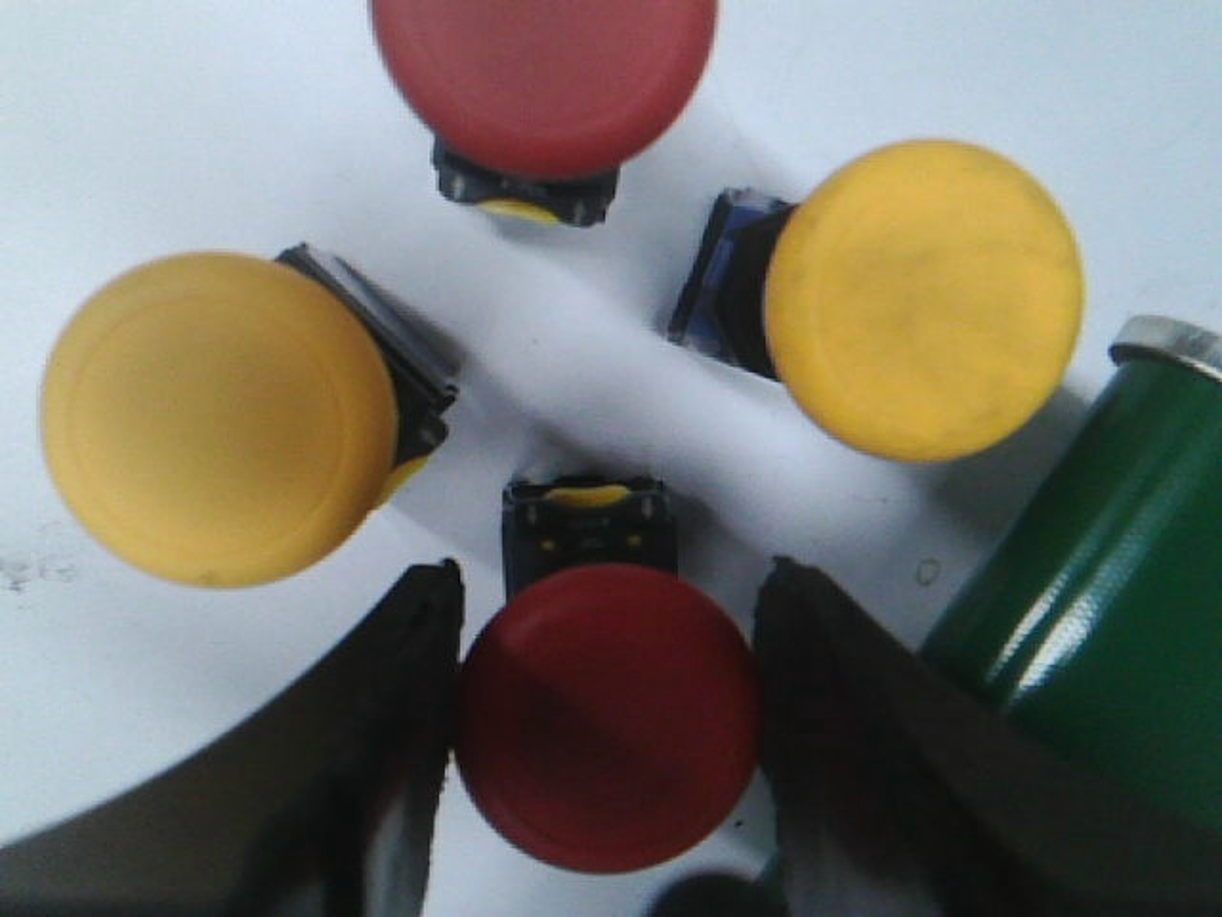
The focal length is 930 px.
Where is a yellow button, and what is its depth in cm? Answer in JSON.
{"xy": [923, 297], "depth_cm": 11.0}
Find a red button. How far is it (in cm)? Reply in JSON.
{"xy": [608, 698], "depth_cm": 11.3}
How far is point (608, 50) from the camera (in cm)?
10.4
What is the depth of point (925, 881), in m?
0.074
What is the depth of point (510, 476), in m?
0.185
